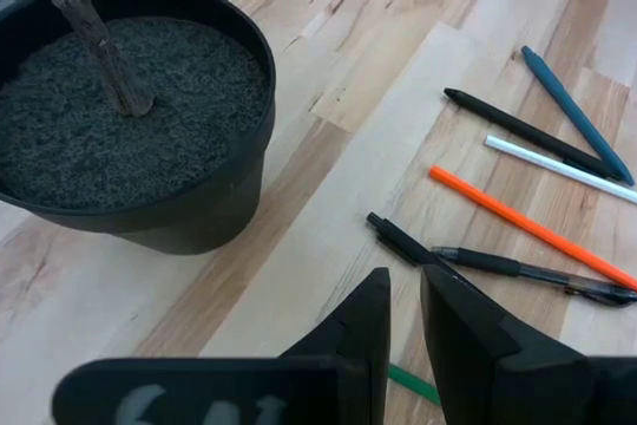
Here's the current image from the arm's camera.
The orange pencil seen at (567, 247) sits 188 millimetres from the gripper's fingertips.
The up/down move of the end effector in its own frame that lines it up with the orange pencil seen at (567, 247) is 50 millimetres down.
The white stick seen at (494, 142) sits 206 millimetres from the gripper's fingertips.
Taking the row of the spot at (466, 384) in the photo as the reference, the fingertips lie above it.
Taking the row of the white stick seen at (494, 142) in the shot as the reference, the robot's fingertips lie below it.
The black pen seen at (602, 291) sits 190 millimetres from the gripper's fingertips.
